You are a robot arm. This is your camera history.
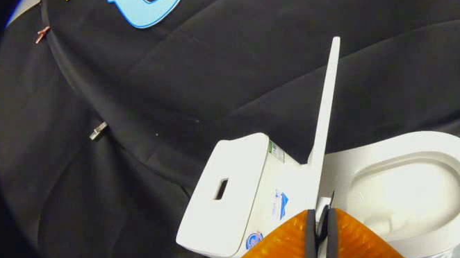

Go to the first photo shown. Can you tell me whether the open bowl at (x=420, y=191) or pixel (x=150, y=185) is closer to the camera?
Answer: the open bowl at (x=420, y=191)
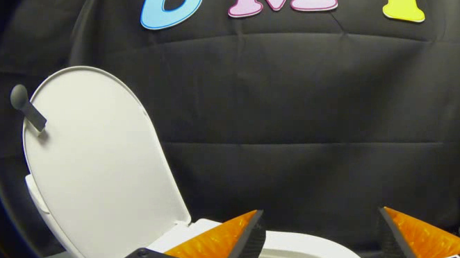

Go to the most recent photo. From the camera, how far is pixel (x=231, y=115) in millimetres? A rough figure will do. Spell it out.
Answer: seven hundred thirty-nine millimetres
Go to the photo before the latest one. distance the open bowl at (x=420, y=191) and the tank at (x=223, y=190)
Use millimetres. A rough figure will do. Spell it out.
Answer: five hundred forty-seven millimetres
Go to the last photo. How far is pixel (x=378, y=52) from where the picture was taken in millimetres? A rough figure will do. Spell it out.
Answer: five hundred sixty-three millimetres
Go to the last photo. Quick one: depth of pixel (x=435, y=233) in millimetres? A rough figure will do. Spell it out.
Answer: seventy-one millimetres
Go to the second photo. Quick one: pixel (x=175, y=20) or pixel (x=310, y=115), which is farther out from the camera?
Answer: pixel (x=175, y=20)
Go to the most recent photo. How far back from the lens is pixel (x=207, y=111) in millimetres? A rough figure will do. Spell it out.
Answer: seven hundred sixty-five millimetres
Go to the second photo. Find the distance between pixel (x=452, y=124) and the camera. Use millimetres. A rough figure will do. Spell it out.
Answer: four hundred ninety millimetres
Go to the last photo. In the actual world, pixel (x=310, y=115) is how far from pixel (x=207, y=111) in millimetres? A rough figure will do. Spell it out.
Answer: three hundred thirty-seven millimetres
